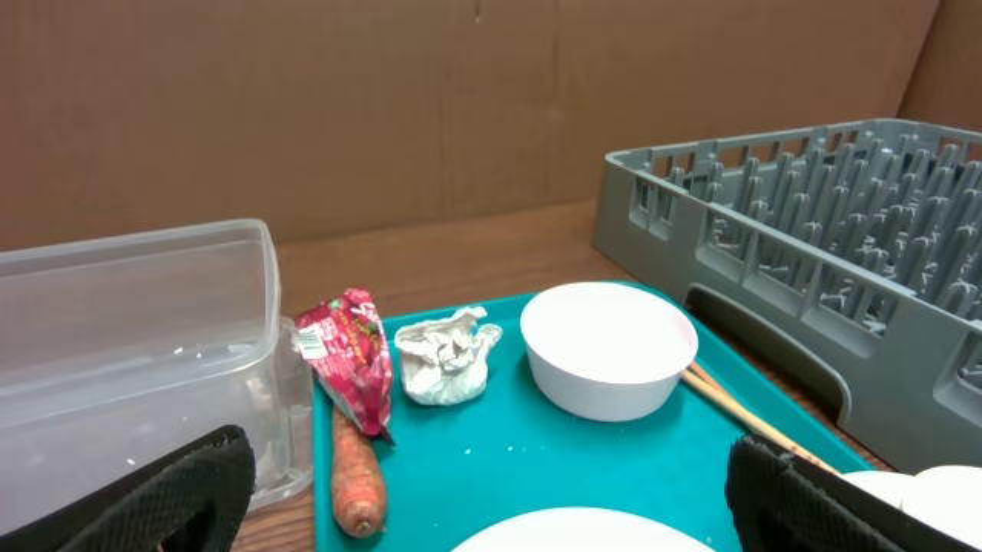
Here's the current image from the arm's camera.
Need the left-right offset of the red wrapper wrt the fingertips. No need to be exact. left: 0.11m
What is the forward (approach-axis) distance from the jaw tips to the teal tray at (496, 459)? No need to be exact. approximately 0.15m
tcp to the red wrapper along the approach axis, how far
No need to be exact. approximately 0.24m
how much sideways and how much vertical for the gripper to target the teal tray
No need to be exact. right: 0.00m; down: 0.16m
